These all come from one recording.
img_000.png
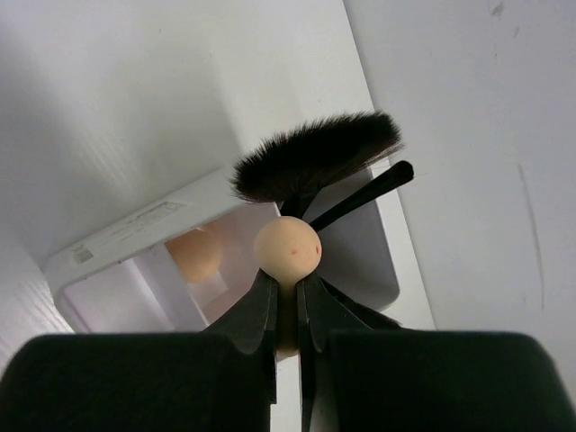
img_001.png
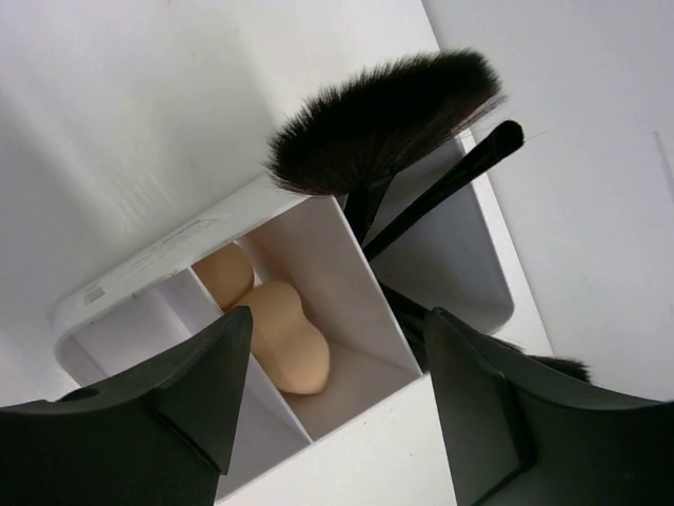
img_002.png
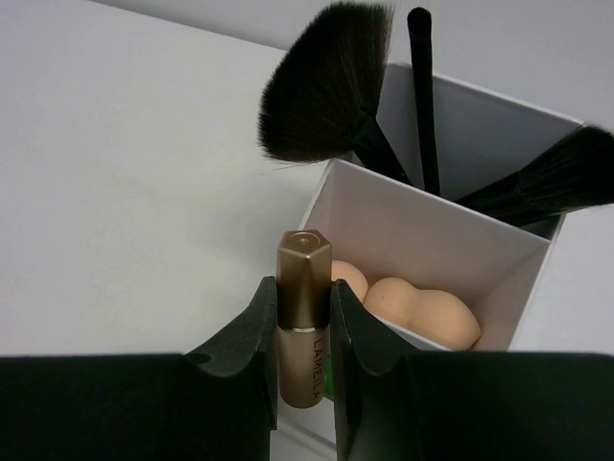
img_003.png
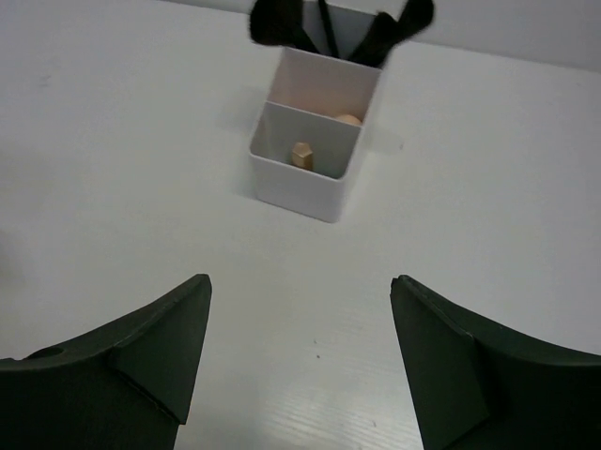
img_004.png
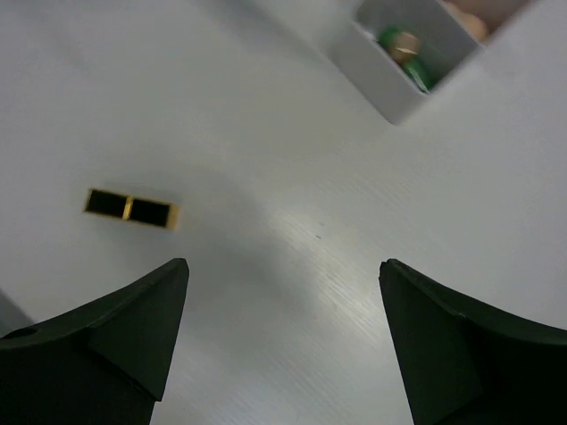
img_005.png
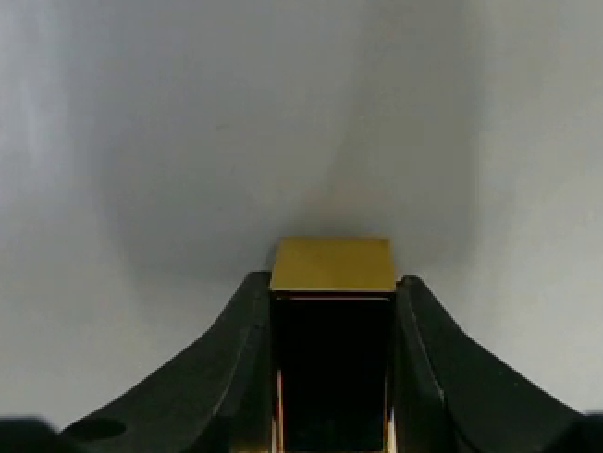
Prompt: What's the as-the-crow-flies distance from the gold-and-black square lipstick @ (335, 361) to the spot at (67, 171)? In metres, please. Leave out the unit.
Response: 0.064

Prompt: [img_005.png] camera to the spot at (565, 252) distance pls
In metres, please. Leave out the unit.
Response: 0.154

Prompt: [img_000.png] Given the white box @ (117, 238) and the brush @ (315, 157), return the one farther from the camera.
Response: white box

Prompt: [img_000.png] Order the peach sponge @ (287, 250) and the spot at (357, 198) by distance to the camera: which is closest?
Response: peach sponge @ (287, 250)

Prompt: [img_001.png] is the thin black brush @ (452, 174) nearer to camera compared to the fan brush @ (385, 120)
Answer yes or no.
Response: No.

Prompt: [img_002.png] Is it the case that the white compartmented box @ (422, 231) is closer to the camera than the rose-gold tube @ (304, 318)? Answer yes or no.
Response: No.

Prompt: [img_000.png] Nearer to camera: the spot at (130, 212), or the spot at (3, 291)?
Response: spot at (3, 291)

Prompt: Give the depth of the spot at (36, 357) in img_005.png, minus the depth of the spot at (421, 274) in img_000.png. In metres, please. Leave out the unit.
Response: -0.320

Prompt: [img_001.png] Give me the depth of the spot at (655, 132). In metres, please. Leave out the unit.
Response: 0.282

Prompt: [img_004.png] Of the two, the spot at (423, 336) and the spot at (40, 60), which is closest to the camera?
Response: spot at (423, 336)

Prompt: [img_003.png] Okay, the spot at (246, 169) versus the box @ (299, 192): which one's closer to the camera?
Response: box @ (299, 192)

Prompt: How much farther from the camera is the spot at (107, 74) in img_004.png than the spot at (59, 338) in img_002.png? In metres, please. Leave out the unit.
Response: 0.107

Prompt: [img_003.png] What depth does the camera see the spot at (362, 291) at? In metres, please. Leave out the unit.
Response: 0.332

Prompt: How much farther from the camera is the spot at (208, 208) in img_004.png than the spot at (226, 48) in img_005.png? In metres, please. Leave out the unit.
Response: 0.190

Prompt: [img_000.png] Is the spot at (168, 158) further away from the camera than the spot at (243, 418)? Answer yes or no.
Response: Yes.

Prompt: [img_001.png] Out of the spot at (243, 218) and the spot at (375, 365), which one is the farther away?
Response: spot at (375, 365)

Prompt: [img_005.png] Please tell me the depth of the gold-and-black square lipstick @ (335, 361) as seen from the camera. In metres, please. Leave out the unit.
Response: 0.132

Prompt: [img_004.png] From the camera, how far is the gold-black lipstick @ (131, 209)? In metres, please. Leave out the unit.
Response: 0.305

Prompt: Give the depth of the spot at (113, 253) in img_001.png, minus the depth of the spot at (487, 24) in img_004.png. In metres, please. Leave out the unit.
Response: -0.091

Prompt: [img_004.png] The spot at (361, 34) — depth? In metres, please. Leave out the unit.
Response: 0.284

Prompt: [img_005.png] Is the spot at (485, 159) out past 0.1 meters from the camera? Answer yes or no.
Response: Yes.

